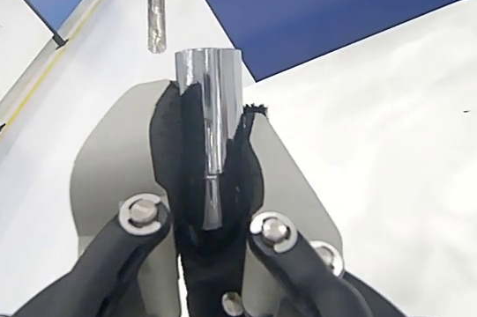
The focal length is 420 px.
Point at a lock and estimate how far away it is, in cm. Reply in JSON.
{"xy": [207, 87], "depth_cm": 12.0}
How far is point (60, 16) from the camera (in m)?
4.626
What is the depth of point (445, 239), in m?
0.370
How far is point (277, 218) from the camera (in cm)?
9.2
